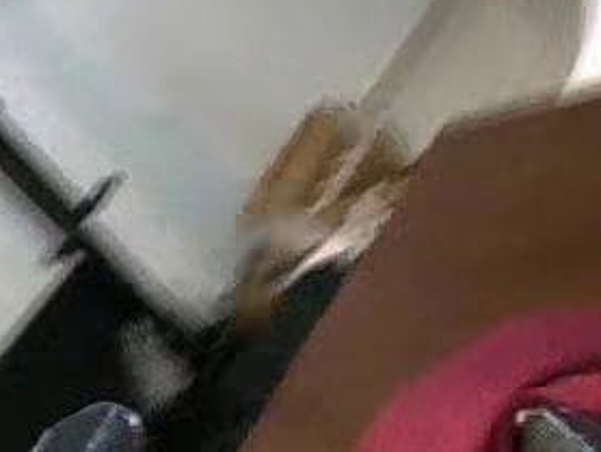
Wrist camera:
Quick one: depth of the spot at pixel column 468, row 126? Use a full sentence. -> The range from the camera to the spot at pixel column 468, row 126 is 806 mm.
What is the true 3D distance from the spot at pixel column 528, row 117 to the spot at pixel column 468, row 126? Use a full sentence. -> The distance separating the spot at pixel column 528, row 117 and the spot at pixel column 468, row 126 is roughly 63 mm.
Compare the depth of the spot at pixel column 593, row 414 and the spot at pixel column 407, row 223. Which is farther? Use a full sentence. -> Depth comparison of the spot at pixel column 593, row 414 and the spot at pixel column 407, row 223: the farther is the spot at pixel column 407, row 223.
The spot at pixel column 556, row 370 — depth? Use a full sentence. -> In this image, the depth of the spot at pixel column 556, row 370 is roughly 122 mm.
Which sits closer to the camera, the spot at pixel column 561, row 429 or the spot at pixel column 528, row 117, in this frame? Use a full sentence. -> Between the spot at pixel column 561, row 429 and the spot at pixel column 528, row 117, the lens is nearest to the spot at pixel column 561, row 429.
